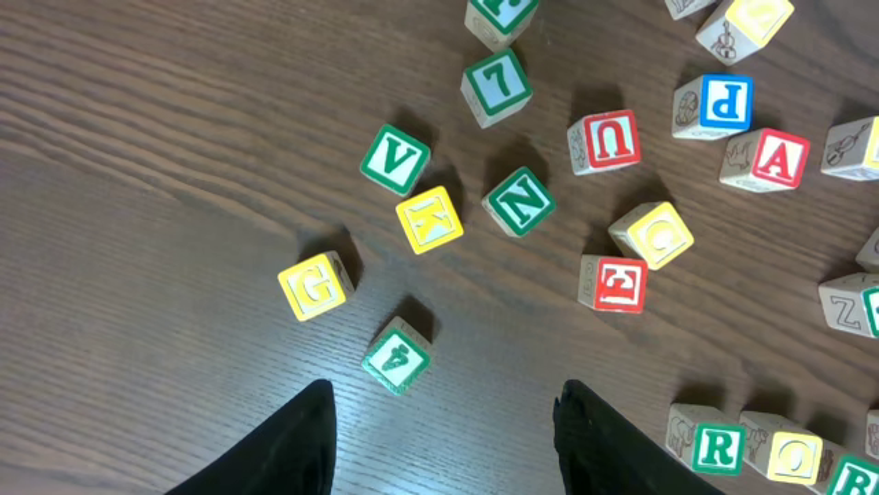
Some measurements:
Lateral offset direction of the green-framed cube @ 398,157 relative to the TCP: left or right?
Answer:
Left!
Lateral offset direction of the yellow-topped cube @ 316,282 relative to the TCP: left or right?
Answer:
Left!
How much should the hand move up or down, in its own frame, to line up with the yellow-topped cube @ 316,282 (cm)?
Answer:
You'd move 5.5 centimeters down.
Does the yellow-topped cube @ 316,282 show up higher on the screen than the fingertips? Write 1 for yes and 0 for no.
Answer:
1.
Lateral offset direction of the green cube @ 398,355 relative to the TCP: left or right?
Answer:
Left!
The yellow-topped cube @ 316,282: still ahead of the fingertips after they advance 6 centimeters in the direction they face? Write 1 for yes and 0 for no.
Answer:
1
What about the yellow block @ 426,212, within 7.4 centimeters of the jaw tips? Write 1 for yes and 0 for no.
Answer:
0
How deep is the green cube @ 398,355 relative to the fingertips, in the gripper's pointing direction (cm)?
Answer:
12.9 centimeters in the pointing direction.
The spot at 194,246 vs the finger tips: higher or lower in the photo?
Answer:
In the photo, the spot at 194,246 appears higher than the finger tips.
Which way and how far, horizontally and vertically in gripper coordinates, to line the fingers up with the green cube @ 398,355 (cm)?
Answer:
Move the gripper 2.4 centimeters left and 9.3 centimeters down.
